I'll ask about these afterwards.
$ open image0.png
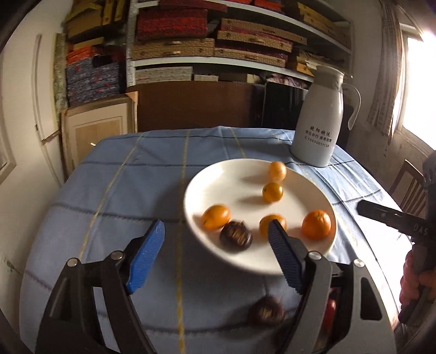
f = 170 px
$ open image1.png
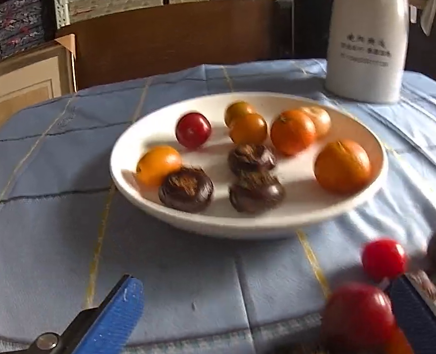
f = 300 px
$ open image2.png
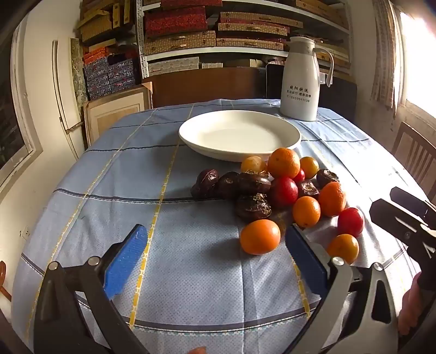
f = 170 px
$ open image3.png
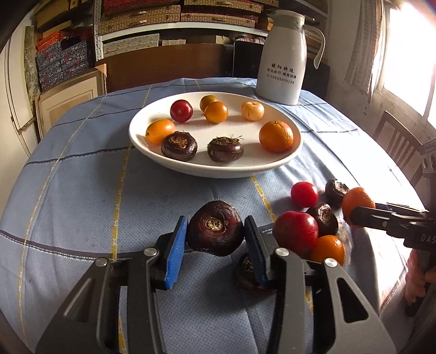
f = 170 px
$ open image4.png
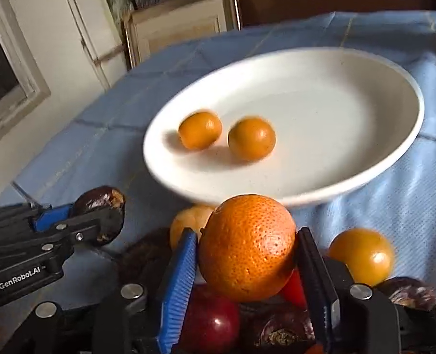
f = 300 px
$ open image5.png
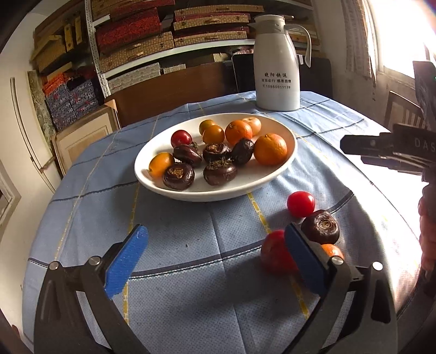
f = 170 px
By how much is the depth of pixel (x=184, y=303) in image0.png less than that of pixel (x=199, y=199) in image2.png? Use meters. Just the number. 0.074
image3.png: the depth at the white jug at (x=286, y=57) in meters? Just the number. 0.325
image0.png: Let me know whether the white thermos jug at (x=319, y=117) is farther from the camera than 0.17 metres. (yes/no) Yes.
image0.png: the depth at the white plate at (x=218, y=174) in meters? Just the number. 0.320
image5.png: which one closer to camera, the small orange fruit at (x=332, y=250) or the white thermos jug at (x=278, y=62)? small orange fruit
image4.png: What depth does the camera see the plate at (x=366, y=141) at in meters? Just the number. 0.220
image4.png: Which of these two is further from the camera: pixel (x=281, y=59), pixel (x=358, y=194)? pixel (x=281, y=59)
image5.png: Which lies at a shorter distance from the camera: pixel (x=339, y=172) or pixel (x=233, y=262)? pixel (x=233, y=262)
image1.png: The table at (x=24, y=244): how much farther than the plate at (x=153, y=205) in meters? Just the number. 0.032
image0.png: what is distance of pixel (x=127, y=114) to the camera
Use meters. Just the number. 0.922
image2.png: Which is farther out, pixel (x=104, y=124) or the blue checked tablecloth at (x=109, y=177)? pixel (x=104, y=124)
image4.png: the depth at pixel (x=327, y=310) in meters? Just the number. 0.070
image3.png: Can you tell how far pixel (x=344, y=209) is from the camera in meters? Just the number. 0.133
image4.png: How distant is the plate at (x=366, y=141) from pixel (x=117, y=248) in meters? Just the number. 0.226
